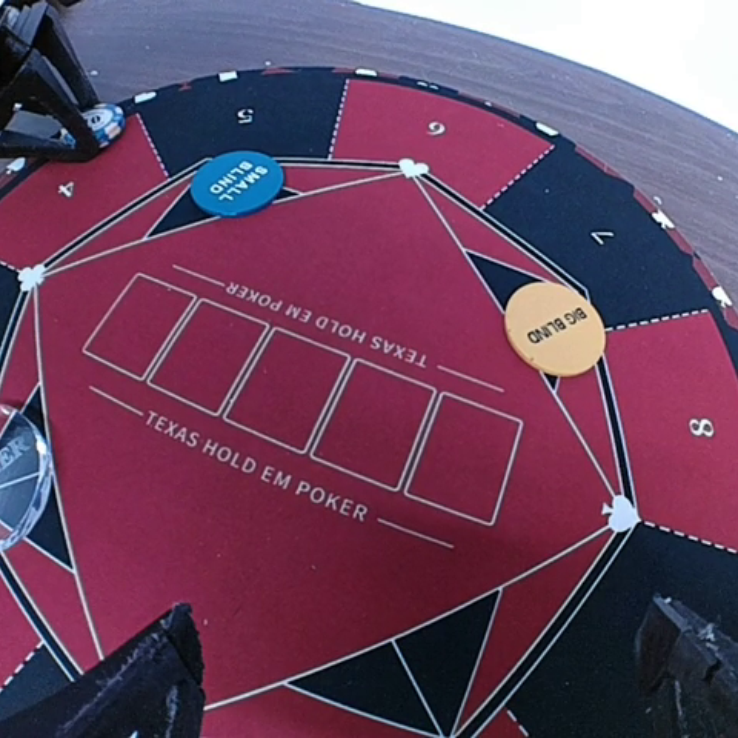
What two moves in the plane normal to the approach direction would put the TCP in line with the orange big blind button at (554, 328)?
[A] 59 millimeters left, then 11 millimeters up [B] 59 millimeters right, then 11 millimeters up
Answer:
B
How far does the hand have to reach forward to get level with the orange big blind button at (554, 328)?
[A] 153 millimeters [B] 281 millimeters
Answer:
A
